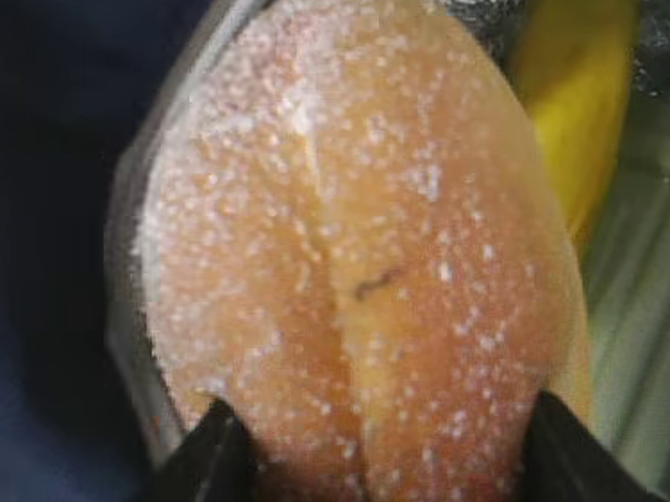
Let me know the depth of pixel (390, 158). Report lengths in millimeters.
The depth is 105 millimeters.

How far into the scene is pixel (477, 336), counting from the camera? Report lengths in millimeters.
It's 105 millimeters away.

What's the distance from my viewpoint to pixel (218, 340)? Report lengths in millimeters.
The depth is 110 millimeters.

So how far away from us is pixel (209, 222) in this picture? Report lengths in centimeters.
It's roughly 10.9 centimeters from the lens.

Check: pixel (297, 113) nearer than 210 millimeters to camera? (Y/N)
Y.

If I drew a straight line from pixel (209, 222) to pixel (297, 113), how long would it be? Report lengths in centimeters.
Somewhere around 1.7 centimeters.

